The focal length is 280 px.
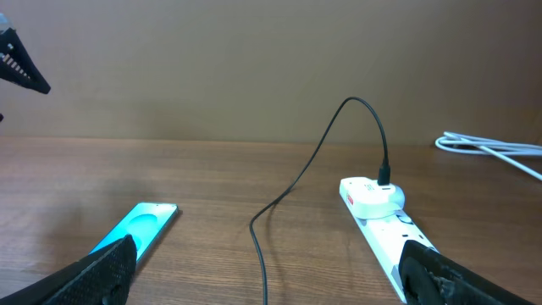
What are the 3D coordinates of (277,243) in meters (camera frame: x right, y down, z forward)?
(0.012, 0.118, 0.353)

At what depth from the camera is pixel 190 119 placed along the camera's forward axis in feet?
2.117

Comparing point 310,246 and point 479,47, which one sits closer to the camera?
point 310,246

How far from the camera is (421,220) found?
389 mm

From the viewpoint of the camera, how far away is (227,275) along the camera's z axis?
0.309 m

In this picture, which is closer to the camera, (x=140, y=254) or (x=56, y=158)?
(x=140, y=254)

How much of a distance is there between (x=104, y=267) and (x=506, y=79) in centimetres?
73.0

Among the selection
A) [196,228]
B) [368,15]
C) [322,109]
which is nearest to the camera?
[196,228]

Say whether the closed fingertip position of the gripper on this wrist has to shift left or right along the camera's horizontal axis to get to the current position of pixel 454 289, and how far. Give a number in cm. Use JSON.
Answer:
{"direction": "right", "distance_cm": 4.7}

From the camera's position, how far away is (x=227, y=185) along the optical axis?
47.8 cm

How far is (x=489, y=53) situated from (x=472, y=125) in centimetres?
15.0

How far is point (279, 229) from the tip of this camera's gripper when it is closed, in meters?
0.292

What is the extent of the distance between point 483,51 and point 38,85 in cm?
75.1

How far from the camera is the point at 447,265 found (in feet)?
0.239

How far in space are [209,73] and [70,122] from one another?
15.03 inches

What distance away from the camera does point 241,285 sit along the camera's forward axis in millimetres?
297

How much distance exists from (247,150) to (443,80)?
1.424 feet

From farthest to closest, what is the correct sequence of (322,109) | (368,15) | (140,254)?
(322,109) → (368,15) → (140,254)

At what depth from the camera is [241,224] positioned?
1.265ft

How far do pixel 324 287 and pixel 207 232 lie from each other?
168mm

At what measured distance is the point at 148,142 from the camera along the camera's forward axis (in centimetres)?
65.4

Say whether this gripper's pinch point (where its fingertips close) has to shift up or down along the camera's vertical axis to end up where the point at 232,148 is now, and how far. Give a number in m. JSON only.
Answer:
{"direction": "up", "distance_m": 0.042}

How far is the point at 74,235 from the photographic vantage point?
37.0 cm

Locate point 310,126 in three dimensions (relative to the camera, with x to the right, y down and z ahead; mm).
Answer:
(96, -57, 629)

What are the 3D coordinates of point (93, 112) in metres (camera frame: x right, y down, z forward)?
(-0.421, -0.095, 0.656)

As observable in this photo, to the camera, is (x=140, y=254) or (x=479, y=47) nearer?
(x=140, y=254)

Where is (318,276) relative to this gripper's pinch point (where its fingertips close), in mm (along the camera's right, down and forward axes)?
(57, 105, 211)
